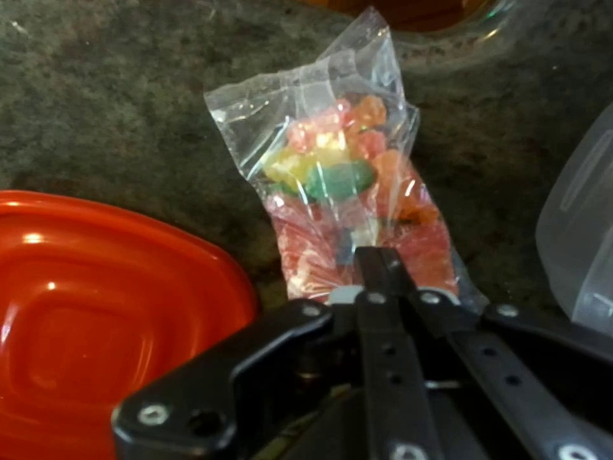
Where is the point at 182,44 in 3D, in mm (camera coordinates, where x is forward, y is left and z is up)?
(196, 53, 78)

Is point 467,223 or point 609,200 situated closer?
point 609,200

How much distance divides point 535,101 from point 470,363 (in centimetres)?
17.2

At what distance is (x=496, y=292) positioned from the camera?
0.258 metres

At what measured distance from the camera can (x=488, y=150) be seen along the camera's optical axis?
0.751ft

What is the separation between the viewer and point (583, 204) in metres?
0.191

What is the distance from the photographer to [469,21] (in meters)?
0.212

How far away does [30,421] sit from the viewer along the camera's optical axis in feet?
0.755

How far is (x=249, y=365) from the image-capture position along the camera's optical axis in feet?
0.322

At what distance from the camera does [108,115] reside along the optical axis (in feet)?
0.662

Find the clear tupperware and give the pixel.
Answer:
(591, 185)

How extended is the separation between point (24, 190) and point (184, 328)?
0.320 ft

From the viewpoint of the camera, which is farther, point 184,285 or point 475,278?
point 475,278

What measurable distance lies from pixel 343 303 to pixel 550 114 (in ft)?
0.524

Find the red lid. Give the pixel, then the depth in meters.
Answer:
(74, 332), 0.222 meters

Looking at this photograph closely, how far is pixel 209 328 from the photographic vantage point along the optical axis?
0.233 metres

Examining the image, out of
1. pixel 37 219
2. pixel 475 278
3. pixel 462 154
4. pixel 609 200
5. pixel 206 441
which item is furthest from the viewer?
pixel 475 278

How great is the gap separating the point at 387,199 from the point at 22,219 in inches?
6.12

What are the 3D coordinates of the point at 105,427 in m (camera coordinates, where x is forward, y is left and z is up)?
(0.079, 0.034, -0.034)
